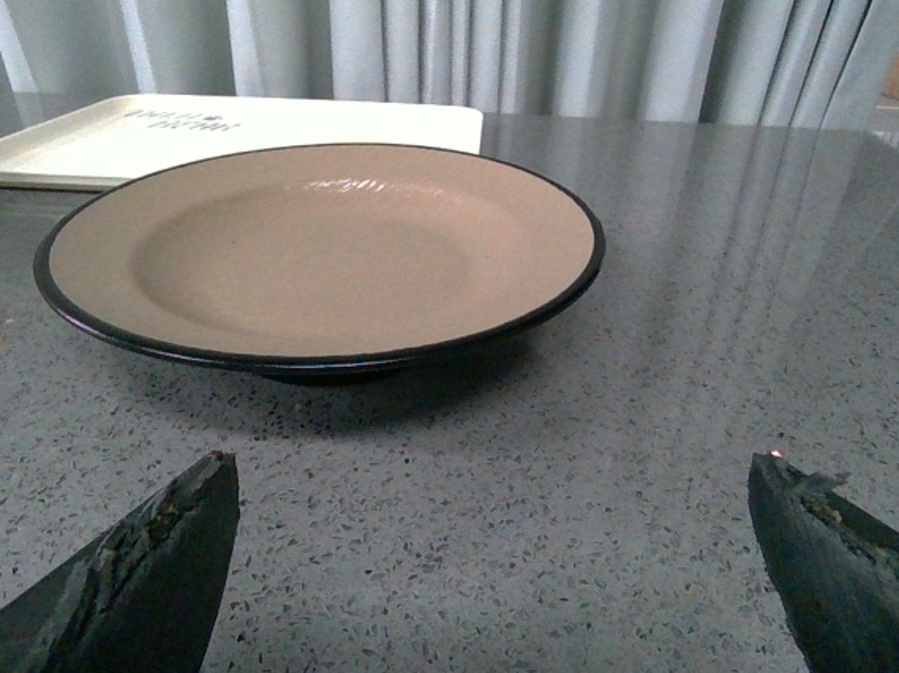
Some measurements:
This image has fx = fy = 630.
Please check if the fingers are aligned to the plate located at [335, 259] within 0.05 metres.
[A] No
[B] Yes
[A] No
How far should the end effector advance along its axis to be level with the plate located at [335, 259]?
[A] 0.198 metres
[B] 0.419 metres
[A] 0.198 metres
